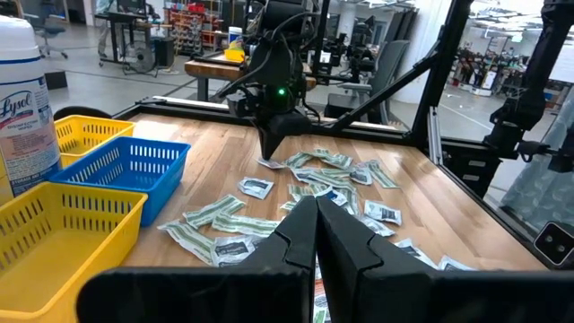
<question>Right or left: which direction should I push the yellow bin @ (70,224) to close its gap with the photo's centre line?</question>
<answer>Right.</answer>
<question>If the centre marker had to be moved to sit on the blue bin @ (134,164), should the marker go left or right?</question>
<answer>Left.</answer>
